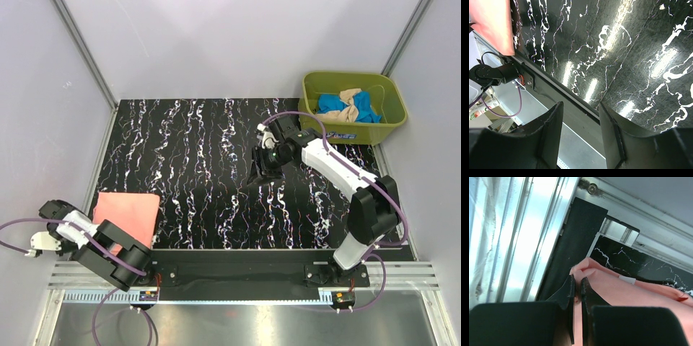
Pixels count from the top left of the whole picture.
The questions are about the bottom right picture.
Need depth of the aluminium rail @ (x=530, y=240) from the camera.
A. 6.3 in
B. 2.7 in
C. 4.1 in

A.

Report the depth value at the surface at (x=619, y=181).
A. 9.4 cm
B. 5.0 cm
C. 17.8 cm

C.

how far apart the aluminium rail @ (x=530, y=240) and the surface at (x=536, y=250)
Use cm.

1.4 cm

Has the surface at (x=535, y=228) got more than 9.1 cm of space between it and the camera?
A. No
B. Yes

B.

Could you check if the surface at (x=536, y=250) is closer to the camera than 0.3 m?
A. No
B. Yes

B.

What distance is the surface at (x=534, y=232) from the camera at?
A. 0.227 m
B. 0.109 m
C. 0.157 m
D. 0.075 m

C.

